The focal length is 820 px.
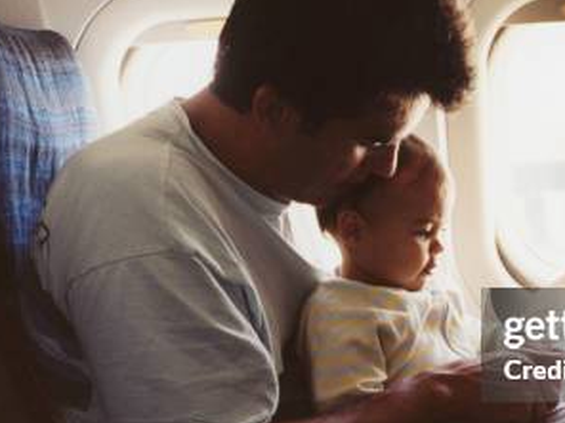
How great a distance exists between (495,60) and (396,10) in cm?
61

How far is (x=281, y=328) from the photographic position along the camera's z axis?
111 cm

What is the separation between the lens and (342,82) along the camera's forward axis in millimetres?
1038

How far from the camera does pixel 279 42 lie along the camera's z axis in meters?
1.04

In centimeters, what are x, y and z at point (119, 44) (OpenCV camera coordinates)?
(-33, -34, 171)

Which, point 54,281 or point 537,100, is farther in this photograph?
point 537,100

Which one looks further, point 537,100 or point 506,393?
point 537,100

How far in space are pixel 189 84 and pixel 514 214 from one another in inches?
29.7

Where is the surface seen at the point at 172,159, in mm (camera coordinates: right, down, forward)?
(-127, -61, 982)

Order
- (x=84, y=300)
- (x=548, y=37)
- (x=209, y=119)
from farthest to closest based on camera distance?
(x=548, y=37) > (x=209, y=119) > (x=84, y=300)

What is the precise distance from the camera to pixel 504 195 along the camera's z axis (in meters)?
1.63

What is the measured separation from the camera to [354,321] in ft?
3.59

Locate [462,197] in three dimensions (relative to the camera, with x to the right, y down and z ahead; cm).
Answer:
(35, -3, 158)

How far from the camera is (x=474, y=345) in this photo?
1.31 m

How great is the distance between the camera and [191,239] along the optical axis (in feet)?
2.96

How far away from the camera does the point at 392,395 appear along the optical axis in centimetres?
100

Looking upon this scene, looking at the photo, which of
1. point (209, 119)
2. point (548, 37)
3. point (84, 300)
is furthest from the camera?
point (548, 37)

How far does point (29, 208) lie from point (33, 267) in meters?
0.08

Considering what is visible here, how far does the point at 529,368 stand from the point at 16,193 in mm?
664

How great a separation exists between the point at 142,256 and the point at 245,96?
286 millimetres

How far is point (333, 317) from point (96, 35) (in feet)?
2.96

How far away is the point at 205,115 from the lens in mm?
1084

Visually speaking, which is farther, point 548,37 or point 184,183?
point 548,37
